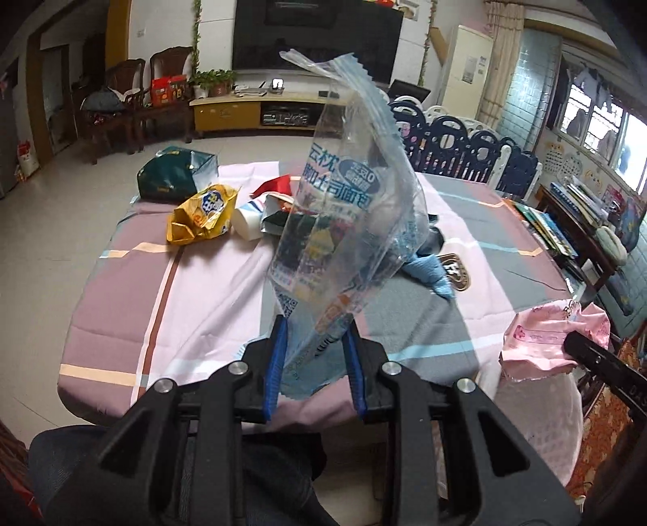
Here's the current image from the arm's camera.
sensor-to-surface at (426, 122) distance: 1.34 m
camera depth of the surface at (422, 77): 2.08 m
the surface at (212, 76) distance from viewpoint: 1.63 m
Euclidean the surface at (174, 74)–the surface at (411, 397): 2.97 m
